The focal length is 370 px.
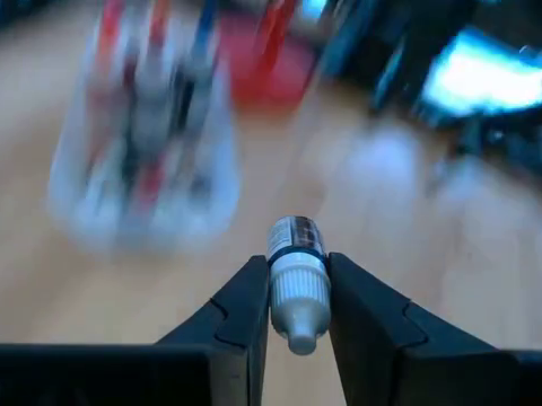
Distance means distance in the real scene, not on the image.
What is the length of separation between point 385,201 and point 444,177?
0.102 m

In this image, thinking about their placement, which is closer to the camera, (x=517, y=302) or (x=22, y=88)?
(x=22, y=88)

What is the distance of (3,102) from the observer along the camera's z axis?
1.030ft

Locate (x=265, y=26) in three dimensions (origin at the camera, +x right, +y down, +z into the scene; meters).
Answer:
(-0.007, -0.213, 0.441)

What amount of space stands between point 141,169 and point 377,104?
0.320m

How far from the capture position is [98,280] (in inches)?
10.08

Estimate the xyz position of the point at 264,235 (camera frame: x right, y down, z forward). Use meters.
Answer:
(-0.006, 0.028, 0.320)

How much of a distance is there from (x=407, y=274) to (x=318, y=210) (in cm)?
10.0

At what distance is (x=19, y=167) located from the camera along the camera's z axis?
28.4 cm

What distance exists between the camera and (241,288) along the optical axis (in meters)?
0.080

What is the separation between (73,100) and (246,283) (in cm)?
33.5

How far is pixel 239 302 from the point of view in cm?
7.3

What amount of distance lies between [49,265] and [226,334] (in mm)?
244

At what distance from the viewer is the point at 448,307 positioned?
13.27 inches

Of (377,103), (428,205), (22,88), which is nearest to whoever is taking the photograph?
(22,88)

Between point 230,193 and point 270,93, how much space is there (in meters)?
0.149

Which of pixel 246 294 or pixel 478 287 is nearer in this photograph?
pixel 246 294

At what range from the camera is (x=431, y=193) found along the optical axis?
417 mm

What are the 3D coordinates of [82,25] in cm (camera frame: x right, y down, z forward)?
(-21.3, -20.1, 40.1)

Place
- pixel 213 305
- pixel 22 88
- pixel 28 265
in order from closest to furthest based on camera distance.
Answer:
pixel 213 305 < pixel 28 265 < pixel 22 88

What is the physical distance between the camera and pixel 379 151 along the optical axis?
430 millimetres

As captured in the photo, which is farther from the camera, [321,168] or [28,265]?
[321,168]

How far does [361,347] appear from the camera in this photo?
0.071m
